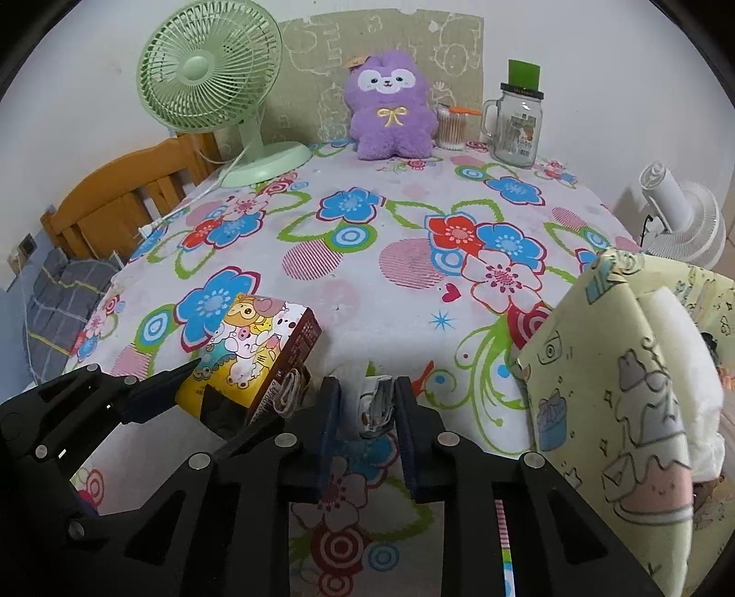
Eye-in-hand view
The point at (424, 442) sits 79mm from the camera.
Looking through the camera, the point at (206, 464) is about 61mm away.
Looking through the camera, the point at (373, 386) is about 111mm away.
